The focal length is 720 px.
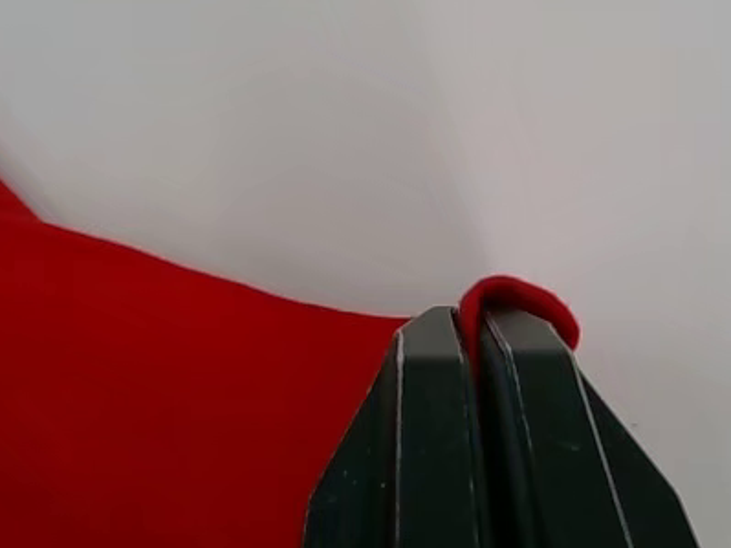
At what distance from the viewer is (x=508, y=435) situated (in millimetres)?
65

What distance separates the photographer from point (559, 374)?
0.07 metres

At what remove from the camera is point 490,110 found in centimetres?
15.9

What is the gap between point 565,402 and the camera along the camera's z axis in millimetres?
66

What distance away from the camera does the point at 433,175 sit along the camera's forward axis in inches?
6.15

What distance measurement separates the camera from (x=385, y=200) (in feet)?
0.51

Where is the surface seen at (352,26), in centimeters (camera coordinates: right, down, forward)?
(-0.3, -6.3, 18.1)

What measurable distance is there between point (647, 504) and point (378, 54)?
13.9 centimetres

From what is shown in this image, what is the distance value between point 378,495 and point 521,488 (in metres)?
0.01

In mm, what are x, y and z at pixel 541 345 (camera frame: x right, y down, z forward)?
(18, 7, 73)

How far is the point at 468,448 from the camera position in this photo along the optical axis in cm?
6.3

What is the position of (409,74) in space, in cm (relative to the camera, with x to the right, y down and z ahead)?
(1.1, -4.7, 16.9)

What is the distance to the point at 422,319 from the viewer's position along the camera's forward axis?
85 millimetres

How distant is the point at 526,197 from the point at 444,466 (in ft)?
0.32

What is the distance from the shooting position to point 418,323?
84mm
